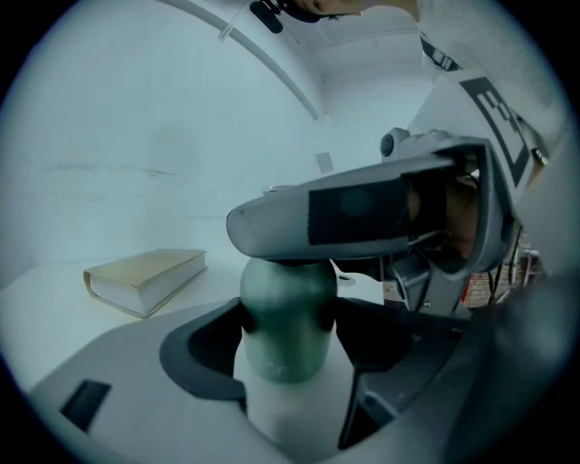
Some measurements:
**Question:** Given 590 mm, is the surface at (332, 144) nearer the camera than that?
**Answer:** nope

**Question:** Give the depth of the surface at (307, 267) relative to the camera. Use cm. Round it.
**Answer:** 7 cm.

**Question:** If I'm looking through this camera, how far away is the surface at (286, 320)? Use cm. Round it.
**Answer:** Approximately 6 cm.

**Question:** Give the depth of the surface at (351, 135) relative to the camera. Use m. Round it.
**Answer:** It's about 1.32 m away.

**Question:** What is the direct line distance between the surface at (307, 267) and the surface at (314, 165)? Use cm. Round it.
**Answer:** approx 147 cm

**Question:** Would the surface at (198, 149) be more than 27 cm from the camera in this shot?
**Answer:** yep

